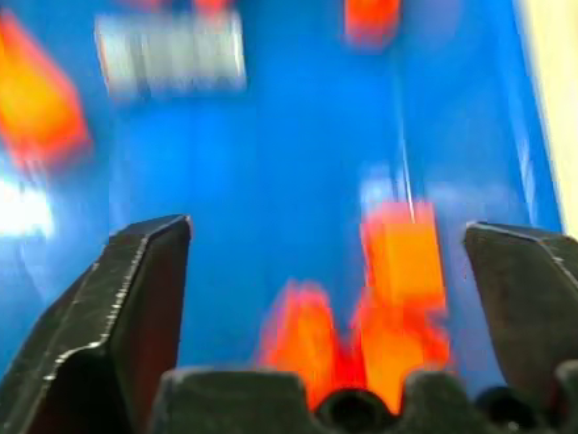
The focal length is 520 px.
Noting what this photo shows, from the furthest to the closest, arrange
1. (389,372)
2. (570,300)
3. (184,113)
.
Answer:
(184,113)
(389,372)
(570,300)

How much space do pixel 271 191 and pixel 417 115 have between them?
62 millimetres

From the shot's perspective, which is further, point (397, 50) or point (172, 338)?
point (397, 50)

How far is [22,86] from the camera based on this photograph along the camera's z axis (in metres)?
0.165

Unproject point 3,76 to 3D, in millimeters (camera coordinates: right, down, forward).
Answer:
(-91, -45, 165)

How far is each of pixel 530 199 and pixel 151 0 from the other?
0.478 ft

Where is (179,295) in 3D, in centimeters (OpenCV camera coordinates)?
(-2.0, 1.4, 9.5)

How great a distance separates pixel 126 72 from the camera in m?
0.178

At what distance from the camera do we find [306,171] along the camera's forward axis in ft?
0.614

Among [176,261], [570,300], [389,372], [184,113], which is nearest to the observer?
[570,300]

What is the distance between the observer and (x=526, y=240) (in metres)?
0.080

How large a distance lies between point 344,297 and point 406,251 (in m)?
0.026

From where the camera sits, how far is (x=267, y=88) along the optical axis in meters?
0.193

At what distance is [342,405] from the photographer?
6.2cm

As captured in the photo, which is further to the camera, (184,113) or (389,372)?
(184,113)

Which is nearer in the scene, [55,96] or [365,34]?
[55,96]

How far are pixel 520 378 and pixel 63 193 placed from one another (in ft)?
0.457

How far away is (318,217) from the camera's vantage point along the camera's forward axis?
18.3 cm

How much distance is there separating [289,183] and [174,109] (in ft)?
0.157

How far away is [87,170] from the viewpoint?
167 millimetres

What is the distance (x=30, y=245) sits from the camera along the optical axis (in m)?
0.157

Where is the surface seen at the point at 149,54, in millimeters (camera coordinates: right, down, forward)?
(-49, -57, 182)
